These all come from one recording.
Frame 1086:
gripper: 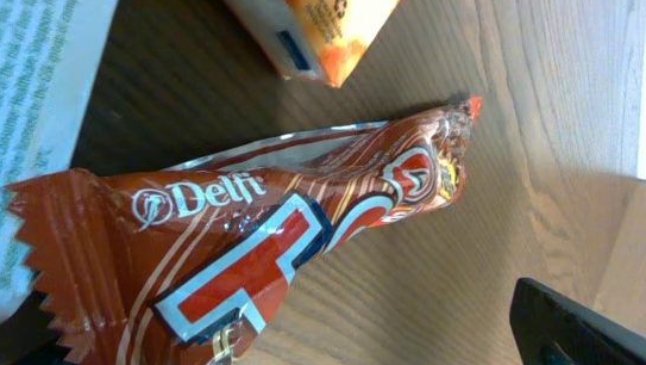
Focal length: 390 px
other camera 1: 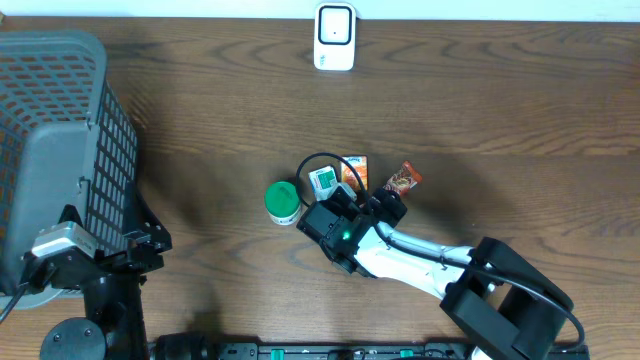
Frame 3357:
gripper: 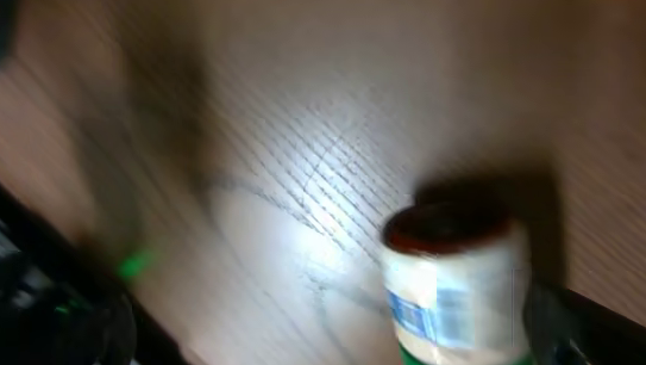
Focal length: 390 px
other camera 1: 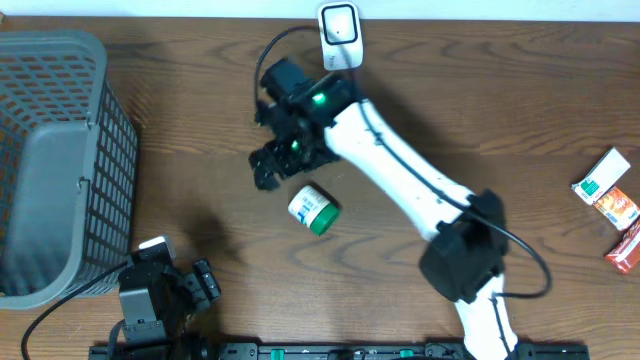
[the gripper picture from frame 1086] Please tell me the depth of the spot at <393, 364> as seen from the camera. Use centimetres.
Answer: 19.4
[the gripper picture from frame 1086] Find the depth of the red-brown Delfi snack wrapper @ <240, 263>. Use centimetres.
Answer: 7.2
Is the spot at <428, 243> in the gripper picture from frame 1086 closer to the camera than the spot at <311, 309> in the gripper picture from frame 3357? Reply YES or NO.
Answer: YES
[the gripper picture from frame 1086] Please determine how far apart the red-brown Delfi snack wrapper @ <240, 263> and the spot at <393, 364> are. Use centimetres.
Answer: 15.2
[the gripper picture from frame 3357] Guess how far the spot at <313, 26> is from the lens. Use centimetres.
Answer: 21.2
